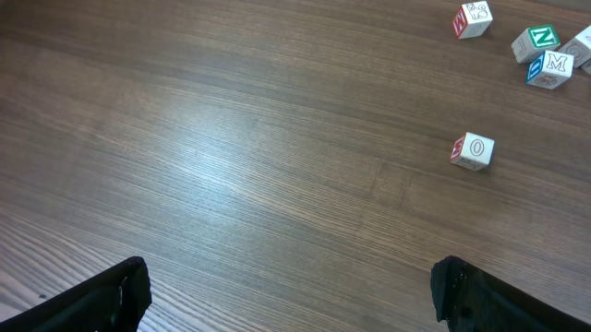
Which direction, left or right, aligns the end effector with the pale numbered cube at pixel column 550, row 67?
right
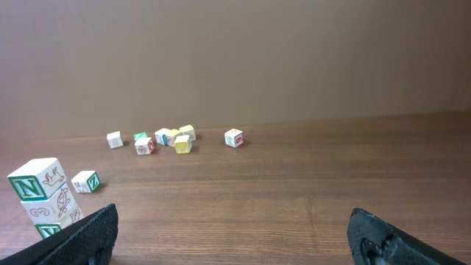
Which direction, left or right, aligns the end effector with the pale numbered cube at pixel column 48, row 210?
left
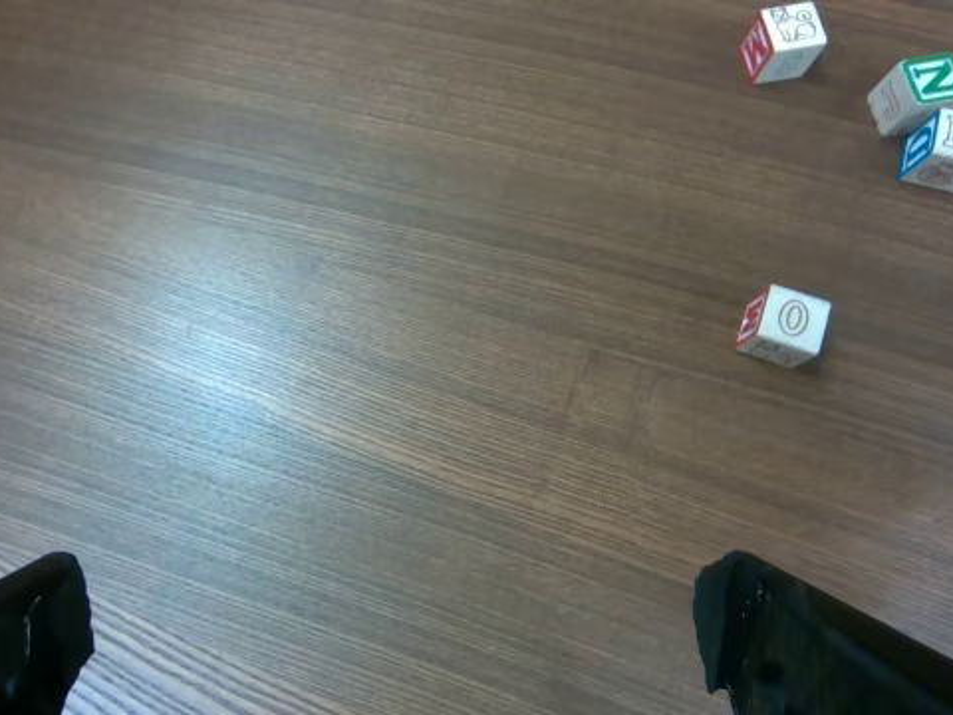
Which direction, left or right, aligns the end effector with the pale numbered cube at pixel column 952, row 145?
right
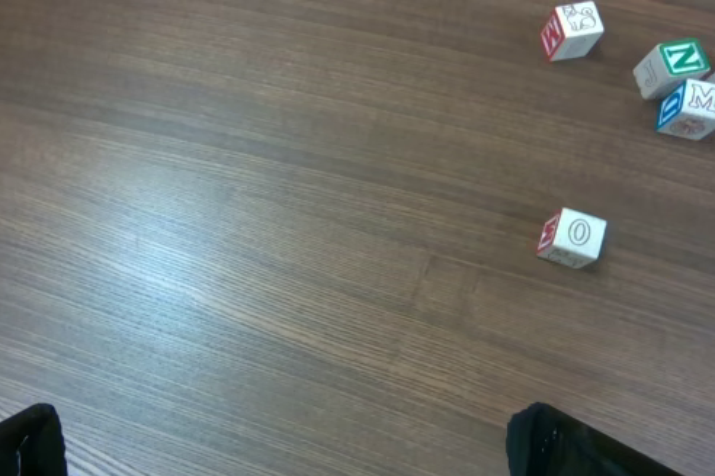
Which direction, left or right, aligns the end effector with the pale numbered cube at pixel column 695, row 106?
right
